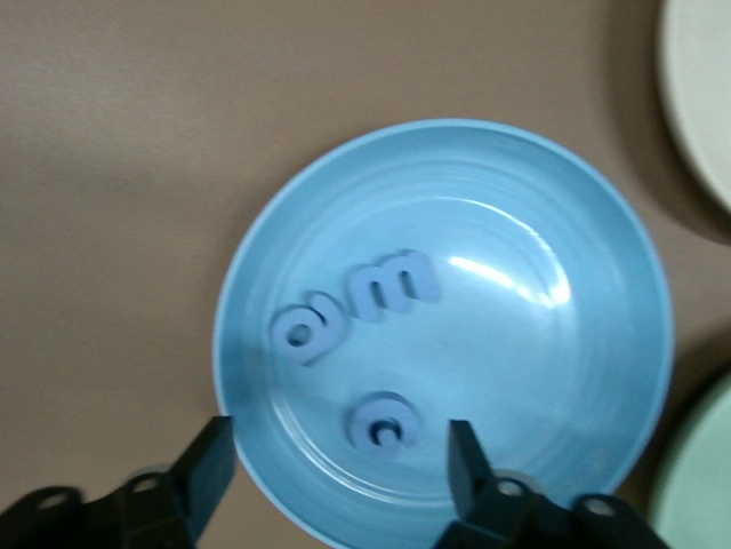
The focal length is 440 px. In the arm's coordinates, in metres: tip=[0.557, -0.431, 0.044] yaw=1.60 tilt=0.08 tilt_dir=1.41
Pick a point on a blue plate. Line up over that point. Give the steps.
Blue plate: at (450, 269)
Spot straight below the gripper: (339, 404)
Error right in the picture ≈ 0.052 m
Error up in the picture ≈ 0.062 m
Picture right, in the arm's axes = (cos(yaw), sin(yaw)) = (cos(1.60), sin(1.60)) = (-0.029, 1.000)
Picture up, in the arm's axes = (-sin(yaw), cos(yaw)) = (-1.000, -0.029)
Move = error right × picture right + error up × picture up = 0.052 × (-0.029, 1.000) + 0.062 × (-1.000, -0.029) = (-0.064, 0.050) m
Target = tip + move = (0.557, -0.431) + (-0.064, 0.050) = (0.493, -0.381) m
Distance to move = √((-0.064)² + 0.050²) = 0.081 m
Already lined up (within 0.02 m)? 0.081 ≥ 0.02, so no
